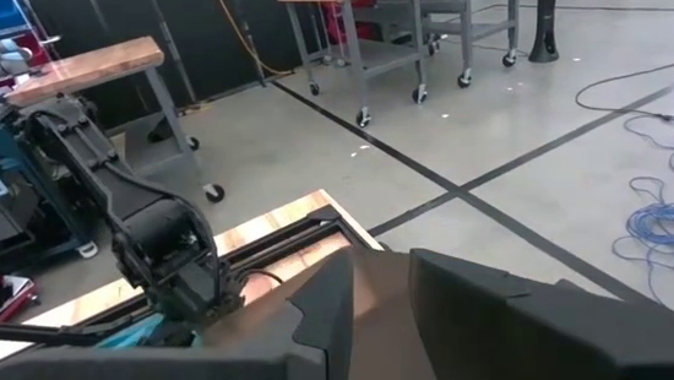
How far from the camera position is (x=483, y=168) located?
2.299m

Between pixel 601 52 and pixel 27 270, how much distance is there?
15.012ft

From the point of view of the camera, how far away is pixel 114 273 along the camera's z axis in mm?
2190

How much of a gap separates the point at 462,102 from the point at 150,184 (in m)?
3.025

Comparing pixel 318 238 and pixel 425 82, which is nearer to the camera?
pixel 318 238

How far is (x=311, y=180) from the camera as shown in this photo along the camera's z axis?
2.600 metres

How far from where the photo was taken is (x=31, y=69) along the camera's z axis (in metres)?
2.744

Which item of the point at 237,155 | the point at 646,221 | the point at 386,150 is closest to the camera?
the point at 646,221

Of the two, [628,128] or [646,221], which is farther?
[628,128]

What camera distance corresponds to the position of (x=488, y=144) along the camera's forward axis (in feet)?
8.254

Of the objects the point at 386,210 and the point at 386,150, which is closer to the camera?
the point at 386,210

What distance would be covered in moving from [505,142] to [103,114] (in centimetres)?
336.1

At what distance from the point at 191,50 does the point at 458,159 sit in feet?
10.576

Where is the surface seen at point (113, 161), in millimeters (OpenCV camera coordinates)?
(-258, -33, 460)

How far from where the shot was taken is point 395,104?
338.2 cm

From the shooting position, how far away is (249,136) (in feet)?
11.313

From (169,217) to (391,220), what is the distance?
1.714 metres

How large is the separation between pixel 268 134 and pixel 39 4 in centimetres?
238.4

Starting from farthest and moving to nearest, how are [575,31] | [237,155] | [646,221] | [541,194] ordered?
[575,31], [237,155], [541,194], [646,221]

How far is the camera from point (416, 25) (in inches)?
124.81

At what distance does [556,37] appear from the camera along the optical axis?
3.932 meters

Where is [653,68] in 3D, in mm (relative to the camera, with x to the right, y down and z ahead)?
(2355, -906, 2899)

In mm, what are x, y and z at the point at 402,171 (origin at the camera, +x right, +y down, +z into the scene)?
(409, -117, 2468)
